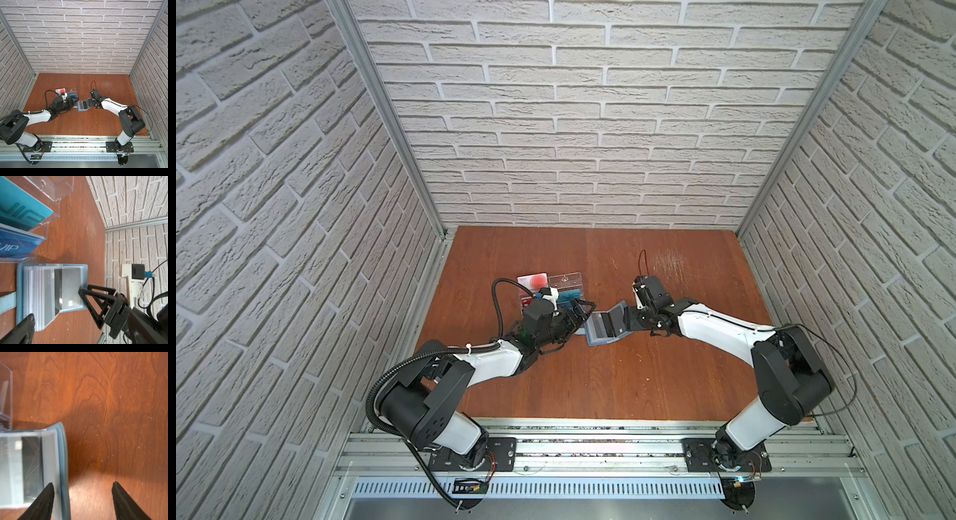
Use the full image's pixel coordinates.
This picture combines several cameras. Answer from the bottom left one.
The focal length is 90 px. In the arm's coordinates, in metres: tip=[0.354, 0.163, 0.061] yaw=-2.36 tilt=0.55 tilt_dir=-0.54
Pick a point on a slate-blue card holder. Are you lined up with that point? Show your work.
Slate-blue card holder: pixel (19, 468)
Going straight down, the gripper lands at: (87, 471)
Error right in the image ≈ -0.088 m
Error up in the image ≈ 0.009 m
Image right, in the arm's axes = (cos(yaw), sin(yaw)) = (cos(-2.36), sin(-2.36)) = (-0.710, -0.704)
Image up, in the arm's axes = (-sin(yaw), cos(yaw)) = (0.704, -0.710)
Move = error right × image right + error up × image up = -0.088 × (-0.710, -0.704) + 0.009 × (0.704, -0.710) = (0.069, 0.056) m
Goal = tip + move = (0.354, 0.163) + (0.069, 0.056) = (0.423, 0.219) m
Distance to move = √(0.069² + 0.056²) = 0.089 m
Lined up (within 0.02 m)? 0.089 ≥ 0.02, so no
